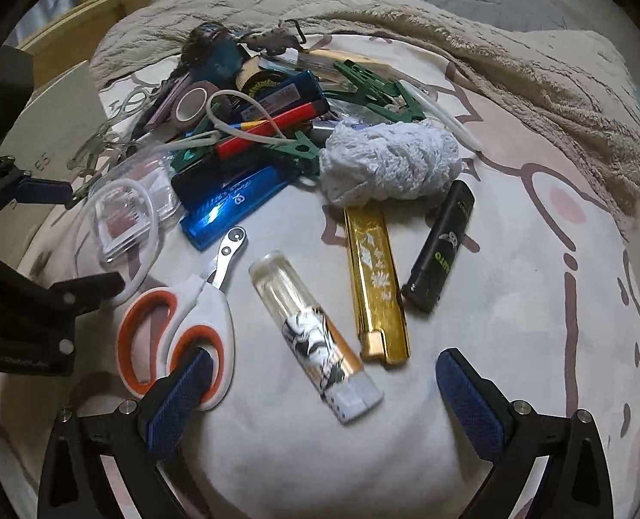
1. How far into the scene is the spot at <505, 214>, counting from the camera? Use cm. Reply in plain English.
Roughly 13.3 cm from the viewpoint.
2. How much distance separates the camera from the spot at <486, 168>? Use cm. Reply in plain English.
I'd estimate 15.6 cm.
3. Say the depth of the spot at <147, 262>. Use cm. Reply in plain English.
About 12.4 cm from the camera.
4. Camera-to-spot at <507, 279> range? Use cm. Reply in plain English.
Its depth is about 11.1 cm.
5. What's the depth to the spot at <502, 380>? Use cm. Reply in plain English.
Depth: 8.6 cm.
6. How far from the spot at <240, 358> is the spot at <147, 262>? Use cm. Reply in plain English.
Looks like 7.9 cm.
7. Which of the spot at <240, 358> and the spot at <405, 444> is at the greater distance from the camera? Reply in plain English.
It would be the spot at <240, 358>.
